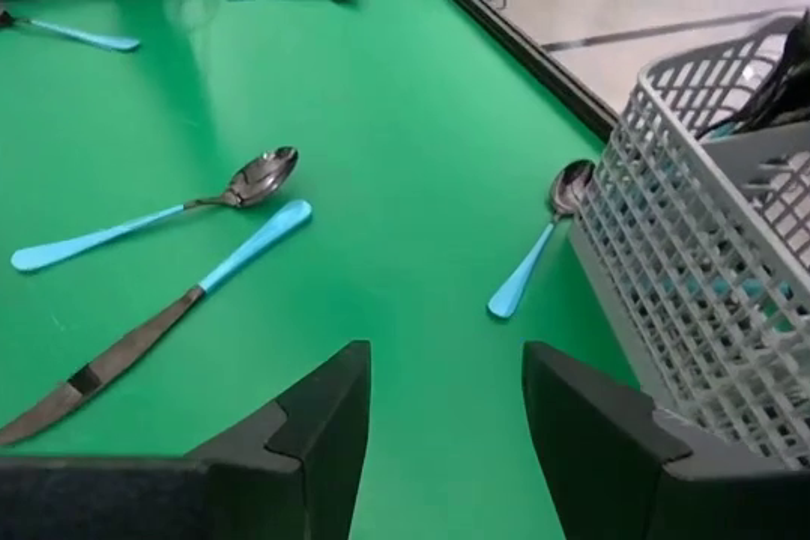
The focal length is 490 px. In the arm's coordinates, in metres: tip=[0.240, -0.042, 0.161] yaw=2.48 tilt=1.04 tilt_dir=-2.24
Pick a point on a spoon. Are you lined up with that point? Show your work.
Spoon: pixel (260, 178)
Spot straight below the gripper: (415, 526)
Gap right in the picture ≈ -0.113 m
Gap up in the picture ≈ 0.225 m
Picture right, in the arm's axes = (cos(yaw), sin(yaw)) = (cos(2.48), sin(2.48)) = (-0.789, 0.614)
Picture up, in the arm's axes = (-sin(yaw), cos(yaw)) = (-0.614, -0.789)
Move = gap right × picture right + gap up × picture up = -0.113 × (-0.789, 0.614) + 0.225 × (-0.614, -0.789) = (-0.049, -0.247) m
Goal = tip + move = (0.240, -0.042) + (-0.049, -0.247) = (0.191, -0.289) m
Distance to move = √((-0.049)² + (-0.247)²) = 0.252 m
Lined up (within 0.02 m)? 0.252 ≥ 0.02, so no
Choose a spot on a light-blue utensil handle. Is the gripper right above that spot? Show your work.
Light-blue utensil handle: pixel (295, 212)
Spot straight below the gripper: (415, 526)
Gap right in the picture ≈ -0.089 m
Gap up in the picture ≈ 0.210 m
Picture right, in the arm's axes = (cos(yaw), sin(yaw)) = (cos(2.48), sin(2.48)) = (-0.789, 0.614)
Picture up, in the arm's axes = (-sin(yaw), cos(yaw)) = (-0.614, -0.789)
Move = gap right × picture right + gap up × picture up = -0.089 × (-0.789, 0.614) + 0.210 × (-0.614, -0.789) = (-0.059, -0.220) m
Goal = tip + move = (0.240, -0.042) + (-0.059, -0.220) = (0.181, -0.262) m
Distance to move = √((-0.059)² + (-0.220)²) = 0.228 m
Lined up (within 0.02 m)? 0.228 ≥ 0.02, so no
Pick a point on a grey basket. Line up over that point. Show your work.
Grey basket: pixel (728, 220)
Spot straight below the gripper: (415, 526)
Gap right in the picture ≈ 0.140 m
Gap up in the picture ≈ 0.105 m
Picture right, in the arm's axes = (cos(yaw), sin(yaw)) = (cos(2.48), sin(2.48)) = (-0.789, 0.614)
Picture up, in the arm's axes = (-sin(yaw), cos(yaw)) = (-0.614, -0.789)
Move = gap right × picture right + gap up × picture up = 0.140 × (-0.789, 0.614) + 0.105 × (-0.614, -0.789) = (-0.175, 0.003) m
Goal = tip + move = (0.240, -0.042) + (-0.175, 0.003) = (0.065, -0.039) m
Distance to move = √((-0.175)² + 0.003²) = 0.175 m
Lined up to begin with (within 0.02 m)? 0.175 ≥ 0.02, so no
